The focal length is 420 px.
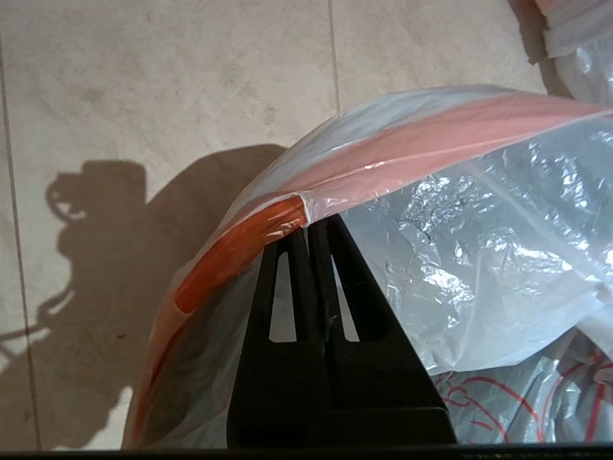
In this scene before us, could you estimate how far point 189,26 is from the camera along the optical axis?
0.38m

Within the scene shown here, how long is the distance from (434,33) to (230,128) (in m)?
0.25

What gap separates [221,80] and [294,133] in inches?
3.38

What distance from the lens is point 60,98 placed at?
341 mm

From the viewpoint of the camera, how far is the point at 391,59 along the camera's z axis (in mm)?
449

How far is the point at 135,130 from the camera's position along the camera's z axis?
1.189 feet

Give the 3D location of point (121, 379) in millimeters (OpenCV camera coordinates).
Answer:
(-168, 136, 360)

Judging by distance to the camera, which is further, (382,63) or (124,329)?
(382,63)

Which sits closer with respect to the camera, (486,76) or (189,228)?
(189,228)

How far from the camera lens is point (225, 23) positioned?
1.280 feet

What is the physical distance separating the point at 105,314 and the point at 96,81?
206 mm

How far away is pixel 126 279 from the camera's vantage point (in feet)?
1.19

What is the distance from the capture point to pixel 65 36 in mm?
342

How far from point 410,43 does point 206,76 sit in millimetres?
224

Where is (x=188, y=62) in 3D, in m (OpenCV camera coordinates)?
(-0.110, -0.156, 0.378)

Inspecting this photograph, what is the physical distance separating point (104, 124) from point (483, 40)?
1.370 feet

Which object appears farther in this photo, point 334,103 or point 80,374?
point 334,103

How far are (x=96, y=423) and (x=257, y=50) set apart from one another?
37.8 cm

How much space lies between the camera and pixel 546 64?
20.31 inches

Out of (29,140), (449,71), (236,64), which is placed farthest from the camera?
(449,71)

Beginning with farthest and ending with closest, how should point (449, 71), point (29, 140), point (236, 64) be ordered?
point (449, 71) → point (236, 64) → point (29, 140)

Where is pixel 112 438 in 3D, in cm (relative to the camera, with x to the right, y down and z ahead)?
(-17.6, 18.9, 35.8)

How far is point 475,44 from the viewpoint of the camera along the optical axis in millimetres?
485
